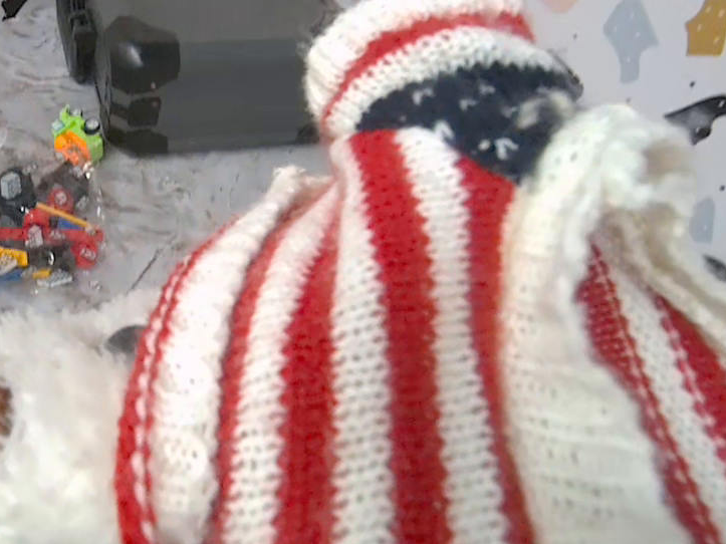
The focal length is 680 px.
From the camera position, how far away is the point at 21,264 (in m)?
0.405

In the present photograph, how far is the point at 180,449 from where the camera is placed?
0.094m

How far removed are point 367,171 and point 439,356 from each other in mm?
29

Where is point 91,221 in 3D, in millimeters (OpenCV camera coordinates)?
(-193, -33, 456)

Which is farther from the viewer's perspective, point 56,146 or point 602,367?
point 56,146

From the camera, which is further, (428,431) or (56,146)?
(56,146)

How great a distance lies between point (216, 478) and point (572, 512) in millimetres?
43

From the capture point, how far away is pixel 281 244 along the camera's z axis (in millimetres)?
110

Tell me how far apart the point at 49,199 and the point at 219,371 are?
1.307 feet

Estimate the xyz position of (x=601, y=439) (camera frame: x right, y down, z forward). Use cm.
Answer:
(2.7, 1.9, 9.7)

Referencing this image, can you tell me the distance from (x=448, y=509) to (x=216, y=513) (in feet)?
0.095

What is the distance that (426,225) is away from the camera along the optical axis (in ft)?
0.347

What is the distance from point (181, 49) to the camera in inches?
18.83

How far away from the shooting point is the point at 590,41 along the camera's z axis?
0.616 metres

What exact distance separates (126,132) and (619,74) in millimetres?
395

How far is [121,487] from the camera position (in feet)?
0.307

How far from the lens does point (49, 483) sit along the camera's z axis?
104 mm

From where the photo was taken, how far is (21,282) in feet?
1.367

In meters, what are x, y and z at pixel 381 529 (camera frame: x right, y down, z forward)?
(0.001, 0.029, 0.091)
